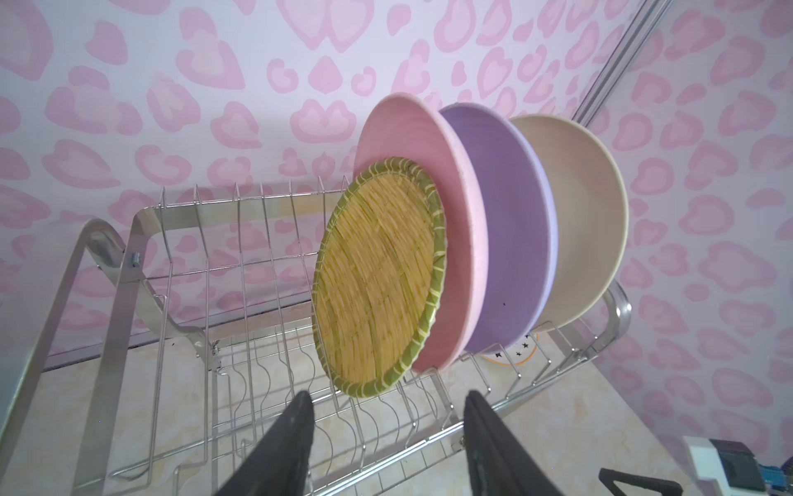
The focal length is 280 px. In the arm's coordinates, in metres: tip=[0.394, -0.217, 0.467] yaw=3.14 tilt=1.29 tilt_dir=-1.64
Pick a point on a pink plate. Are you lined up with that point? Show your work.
Pink plate: at (406, 129)
Spot straight below the gripper: (352, 467)
Error right in the picture ≈ 0.010 m
Error up in the picture ≈ 0.168 m
Picture right, in the arm's axes = (cos(yaw), sin(yaw)) = (cos(3.14), sin(3.14)) = (-1.000, 0.002)
Picture up, in the arm's axes = (-sin(yaw), cos(yaw)) = (-0.002, -1.000)
Move = error right · picture right + error up · picture up = 0.010 · (-1.000, 0.002) + 0.168 · (-0.002, -1.000) = (-0.010, -0.168) m
Target = tip + move = (0.394, -0.217) + (-0.010, -0.168) = (0.384, -0.385) m
Distance to move = √((-0.010)² + (-0.168)²) = 0.168 m
Lined up (within 0.02 m)? 0.168 ≥ 0.02, so no
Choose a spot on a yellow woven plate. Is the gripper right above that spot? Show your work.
Yellow woven plate: at (381, 257)
Spot straight below the gripper: (352, 467)
Error right in the picture ≈ 0.007 m
Error up in the picture ≈ 0.123 m
Picture right, in the arm's axes = (cos(yaw), sin(yaw)) = (cos(3.14), sin(3.14)) = (-1.000, 0.002)
Picture up, in the arm's axes = (-sin(yaw), cos(yaw)) = (-0.002, -1.000)
Move = error right · picture right + error up · picture up = 0.007 · (-1.000, 0.002) + 0.123 · (-0.002, -1.000) = (-0.007, -0.123) m
Target = tip + move = (0.394, -0.217) + (-0.007, -0.123) = (0.387, -0.340) m
Distance to move = √((-0.007)² + (-0.123)²) = 0.123 m
Lined up (within 0.02 m)? 0.123 ≥ 0.02, so no
